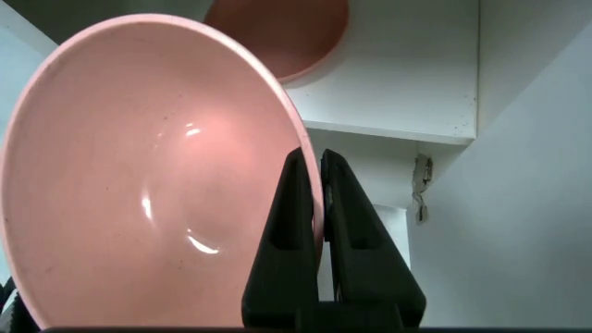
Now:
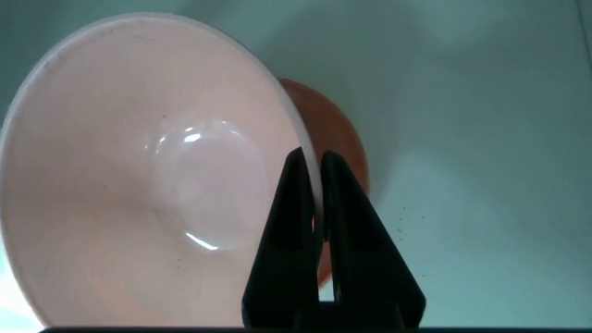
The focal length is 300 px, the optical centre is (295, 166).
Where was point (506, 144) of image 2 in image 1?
out of view
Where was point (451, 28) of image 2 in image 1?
out of view
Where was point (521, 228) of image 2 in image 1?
[425, 14]
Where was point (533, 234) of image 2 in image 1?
[430, 15]
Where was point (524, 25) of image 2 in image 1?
out of view
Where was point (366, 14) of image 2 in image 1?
out of view
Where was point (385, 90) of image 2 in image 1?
out of view
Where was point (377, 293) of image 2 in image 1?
on the gripper
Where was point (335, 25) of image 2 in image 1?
out of view
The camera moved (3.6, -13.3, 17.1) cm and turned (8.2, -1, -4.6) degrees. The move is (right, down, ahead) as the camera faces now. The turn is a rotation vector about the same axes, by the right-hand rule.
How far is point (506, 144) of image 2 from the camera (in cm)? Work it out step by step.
In image 1: out of view, so can't triangulate
Estimated depth: about 16.9 cm
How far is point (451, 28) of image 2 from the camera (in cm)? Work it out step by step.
In image 1: out of view, so can't triangulate
Estimated depth: about 21.0 cm
